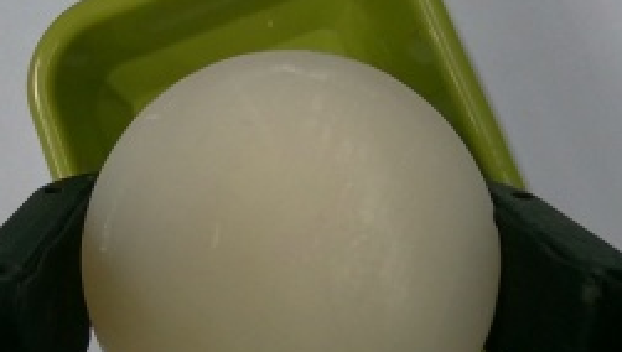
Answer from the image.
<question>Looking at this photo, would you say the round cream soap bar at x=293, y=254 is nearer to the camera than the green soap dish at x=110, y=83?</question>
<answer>Yes</answer>
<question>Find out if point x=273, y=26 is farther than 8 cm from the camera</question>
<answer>Yes</answer>
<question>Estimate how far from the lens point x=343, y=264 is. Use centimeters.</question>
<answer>7 cm</answer>
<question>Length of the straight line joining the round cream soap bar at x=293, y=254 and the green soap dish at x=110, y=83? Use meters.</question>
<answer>0.08 m</answer>
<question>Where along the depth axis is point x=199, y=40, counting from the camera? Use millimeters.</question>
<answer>133 mm</answer>
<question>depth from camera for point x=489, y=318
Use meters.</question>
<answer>0.09 m</answer>
